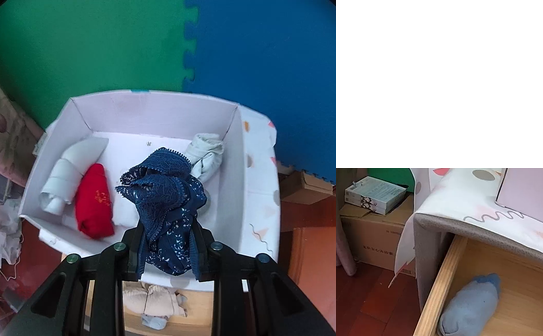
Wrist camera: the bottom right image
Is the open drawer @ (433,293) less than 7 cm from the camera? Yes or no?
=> no
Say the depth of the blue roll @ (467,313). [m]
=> The camera is 0.187 m from the blue roll @ (467,313).
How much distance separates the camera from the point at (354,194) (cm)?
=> Depth: 51.5 cm.
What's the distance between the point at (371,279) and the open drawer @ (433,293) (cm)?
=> About 52.3 cm apart.
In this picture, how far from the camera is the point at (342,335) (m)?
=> Its depth is about 0.489 m.
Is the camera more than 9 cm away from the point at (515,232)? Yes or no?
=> yes
